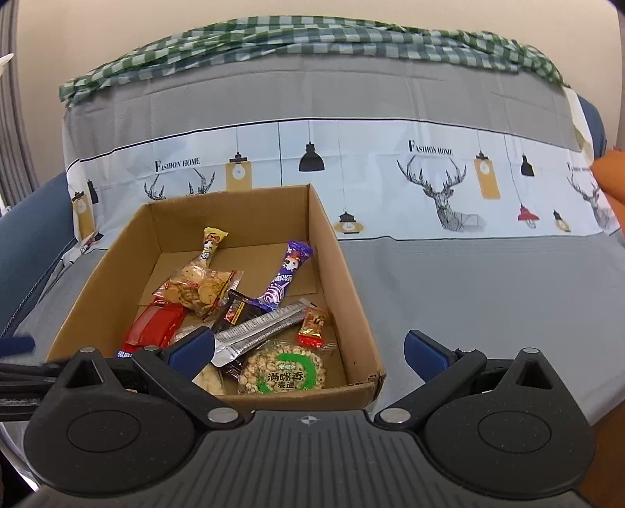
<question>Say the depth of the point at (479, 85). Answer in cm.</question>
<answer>59.2 cm</answer>
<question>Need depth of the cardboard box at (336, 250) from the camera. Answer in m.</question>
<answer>0.283 m</answer>
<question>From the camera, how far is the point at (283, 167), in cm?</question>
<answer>63.0 cm</answer>
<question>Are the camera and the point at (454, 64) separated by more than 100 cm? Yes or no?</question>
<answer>no</answer>
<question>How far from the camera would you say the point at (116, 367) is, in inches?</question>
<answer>3.0 in</answer>
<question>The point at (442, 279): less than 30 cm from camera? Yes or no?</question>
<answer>no</answer>
